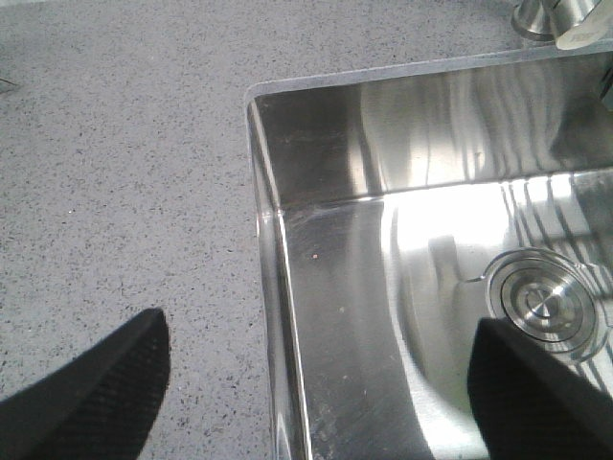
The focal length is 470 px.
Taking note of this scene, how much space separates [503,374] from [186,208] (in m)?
0.295

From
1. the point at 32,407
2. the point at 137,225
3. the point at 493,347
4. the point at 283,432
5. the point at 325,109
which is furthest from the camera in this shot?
the point at 325,109

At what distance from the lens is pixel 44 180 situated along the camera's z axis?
38.3 cm

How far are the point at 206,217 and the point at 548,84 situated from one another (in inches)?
13.63

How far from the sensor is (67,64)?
458 mm

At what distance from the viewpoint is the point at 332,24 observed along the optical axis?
47.7 centimetres

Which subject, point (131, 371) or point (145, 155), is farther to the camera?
point (145, 155)

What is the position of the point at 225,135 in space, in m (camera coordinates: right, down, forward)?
(-0.060, -0.063, 0.401)

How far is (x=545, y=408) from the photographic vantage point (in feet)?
0.280

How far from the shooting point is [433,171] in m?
0.419

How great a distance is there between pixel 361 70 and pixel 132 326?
0.379 metres

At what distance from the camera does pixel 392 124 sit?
1.547 feet

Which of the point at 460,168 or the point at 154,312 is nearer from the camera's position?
the point at 154,312

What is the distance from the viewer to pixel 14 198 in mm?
374

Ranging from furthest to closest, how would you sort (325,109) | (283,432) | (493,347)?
(325,109) → (283,432) → (493,347)

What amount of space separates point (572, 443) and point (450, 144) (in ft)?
1.477

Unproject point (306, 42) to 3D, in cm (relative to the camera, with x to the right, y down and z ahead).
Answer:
(1.1, -16.3, 46.3)

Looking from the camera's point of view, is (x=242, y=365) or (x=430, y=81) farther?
(x=430, y=81)

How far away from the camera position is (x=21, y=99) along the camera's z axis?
1.426ft

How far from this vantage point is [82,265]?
34.0cm

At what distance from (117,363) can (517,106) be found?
48.1 centimetres

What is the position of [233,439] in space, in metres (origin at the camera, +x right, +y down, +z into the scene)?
(-0.036, 0.134, 0.276)

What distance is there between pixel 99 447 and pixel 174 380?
8.93 inches
